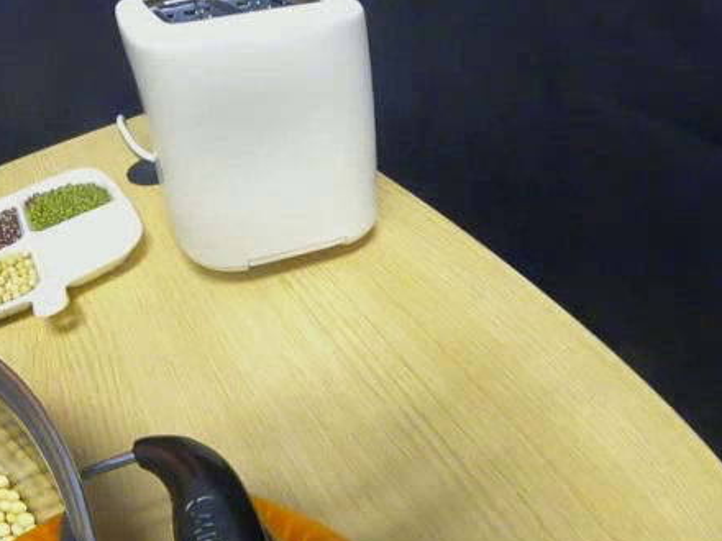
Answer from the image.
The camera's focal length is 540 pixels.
nearer of the spot at pixel (468, 469) and the spot at pixel (581, 268): The spot at pixel (468, 469).
depth reading for the spot at pixel (332, 110): 0.242 m.
distance from camera to the spot at pixel (307, 276): 0.297 m.
deeper of the spot at pixel (484, 184) and the spot at pixel (243, 56): The spot at pixel (484, 184).
depth reading for the spot at pixel (138, 156): 0.410 m.
